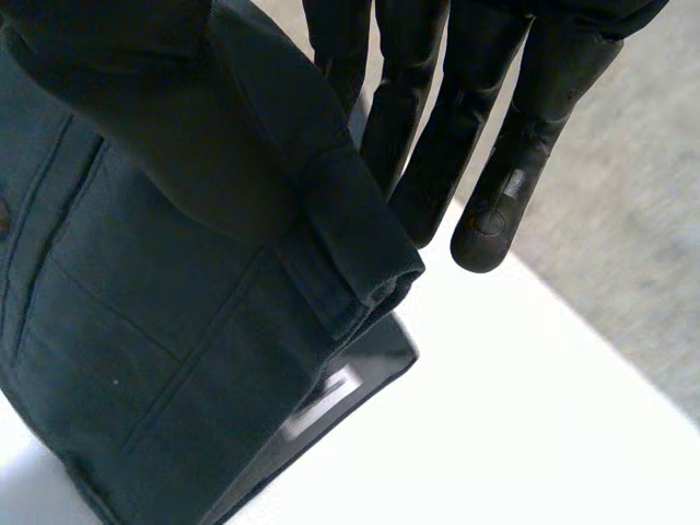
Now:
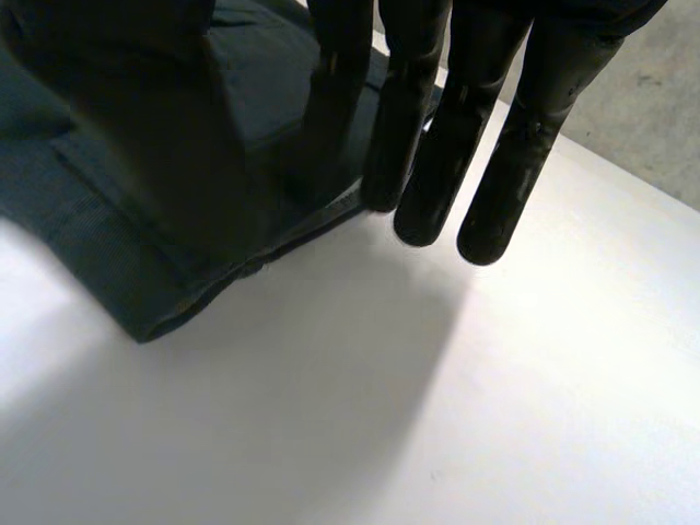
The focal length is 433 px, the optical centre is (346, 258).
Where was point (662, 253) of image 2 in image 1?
[633, 452]
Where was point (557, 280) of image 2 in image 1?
[532, 473]
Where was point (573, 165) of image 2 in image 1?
[572, 344]
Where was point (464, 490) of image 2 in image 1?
out of view
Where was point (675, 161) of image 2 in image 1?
[664, 359]
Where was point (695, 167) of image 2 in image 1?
[680, 370]
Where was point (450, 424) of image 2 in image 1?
out of view
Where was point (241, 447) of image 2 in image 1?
out of view
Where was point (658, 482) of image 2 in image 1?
out of view
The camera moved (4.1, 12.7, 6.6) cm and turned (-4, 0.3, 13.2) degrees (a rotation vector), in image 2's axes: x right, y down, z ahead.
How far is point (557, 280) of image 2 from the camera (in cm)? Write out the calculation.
Match in image 1: (532, 473)
Lens distortion: small
Without the rotation = (532, 473) rotated by (4, -0.3, -13.2) degrees = (564, 391)
Shift in y = 391 − 280 = 111 px
Pixels from centre = 391 − 258 = 133 px
Depth = (focal length × move down − pixels from centre × move ahead) / shift = (433 × 12.7 − 133 × 6.6) / 111 = (5499.1 − 877.8) / 111 = 4621.3 / 111 = 41.6 cm
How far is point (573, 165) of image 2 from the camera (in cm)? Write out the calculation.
Match in image 1: (572, 344)
Lens distortion: small
Without the rotation = (572, 344) rotated by (4, -0.3, -13.2) degrees = (578, 260)
Shift in y = 260 − 165 = 95 px
Pixels from centre = 260 − 258 = 2 px
Depth = (focal length × move down − pixels from centre × move ahead) / shift = (433 × 12.7 − 2 × 6.6) / 95 = (5499.1 − 13.2) / 95 = 5485.9 / 95 = 57.7 cm
